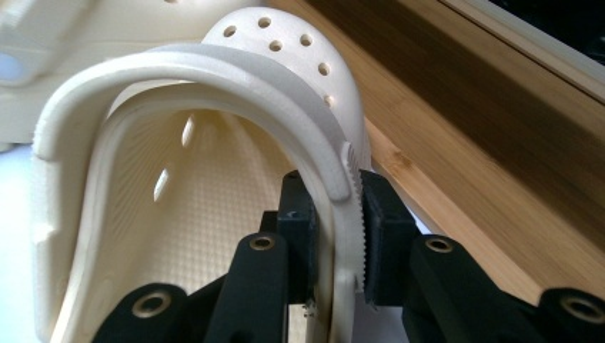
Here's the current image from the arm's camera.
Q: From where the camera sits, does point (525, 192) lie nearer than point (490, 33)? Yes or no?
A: yes
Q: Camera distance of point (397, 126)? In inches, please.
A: 8.9 inches
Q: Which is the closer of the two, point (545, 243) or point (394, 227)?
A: point (394, 227)
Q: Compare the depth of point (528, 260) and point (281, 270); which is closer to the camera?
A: point (281, 270)
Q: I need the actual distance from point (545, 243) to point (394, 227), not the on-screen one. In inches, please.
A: 6.5 inches
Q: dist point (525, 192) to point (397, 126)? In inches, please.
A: 3.6 inches
